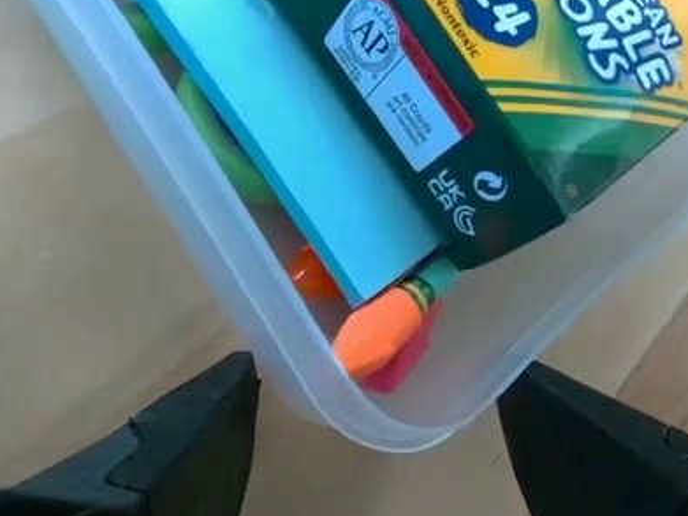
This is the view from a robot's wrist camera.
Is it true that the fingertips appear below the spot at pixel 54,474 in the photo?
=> No.
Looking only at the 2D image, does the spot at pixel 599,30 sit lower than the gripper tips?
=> No.
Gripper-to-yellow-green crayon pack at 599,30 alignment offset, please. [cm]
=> Before approaching the yellow-green crayon pack at 599,30, the arm must first move 3.8 cm right and 6.3 cm up.
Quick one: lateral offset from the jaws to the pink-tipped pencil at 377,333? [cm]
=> The side-to-side move that centers the gripper on the pink-tipped pencil at 377,333 is 0.3 cm left.
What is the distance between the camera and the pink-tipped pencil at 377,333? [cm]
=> In camera coordinates, the pink-tipped pencil at 377,333 has a depth of 10.6 cm.
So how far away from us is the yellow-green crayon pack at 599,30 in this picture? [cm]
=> From the lens, the yellow-green crayon pack at 599,30 is about 10.4 cm away.
